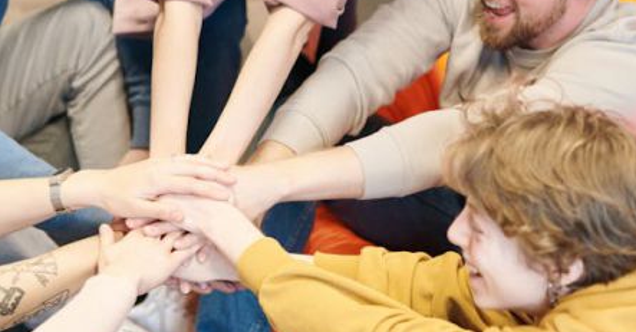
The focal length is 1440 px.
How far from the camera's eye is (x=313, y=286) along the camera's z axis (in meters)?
1.99

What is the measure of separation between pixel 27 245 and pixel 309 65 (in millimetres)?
769

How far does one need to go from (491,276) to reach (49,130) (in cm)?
135

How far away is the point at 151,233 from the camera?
7.58 feet

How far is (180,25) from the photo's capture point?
2.59 meters

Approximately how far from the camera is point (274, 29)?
2629 mm

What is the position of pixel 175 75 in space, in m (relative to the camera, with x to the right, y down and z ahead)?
(-0.25, -0.16, 2.56)

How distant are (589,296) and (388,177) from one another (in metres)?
0.67

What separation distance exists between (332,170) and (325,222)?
54 centimetres

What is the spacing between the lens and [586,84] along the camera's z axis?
7.92 ft

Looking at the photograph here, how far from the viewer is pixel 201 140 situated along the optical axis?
2.95m

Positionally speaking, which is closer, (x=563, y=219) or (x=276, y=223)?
(x=563, y=219)

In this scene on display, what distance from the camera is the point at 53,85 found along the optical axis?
2942mm

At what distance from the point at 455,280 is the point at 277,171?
40 centimetres

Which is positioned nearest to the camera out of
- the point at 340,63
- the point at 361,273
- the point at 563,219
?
the point at 563,219

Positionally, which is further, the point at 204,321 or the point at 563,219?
the point at 204,321

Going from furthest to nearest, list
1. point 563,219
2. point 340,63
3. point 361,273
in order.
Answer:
1. point 340,63
2. point 361,273
3. point 563,219

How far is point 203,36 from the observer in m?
2.90

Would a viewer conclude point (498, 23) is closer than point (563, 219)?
No

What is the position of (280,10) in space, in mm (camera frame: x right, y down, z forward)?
(-69, -285, 2652)

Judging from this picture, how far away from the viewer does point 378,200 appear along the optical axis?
2.79m

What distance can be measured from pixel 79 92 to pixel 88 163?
16 centimetres

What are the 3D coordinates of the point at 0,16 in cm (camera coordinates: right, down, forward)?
(-64, -30, 287)
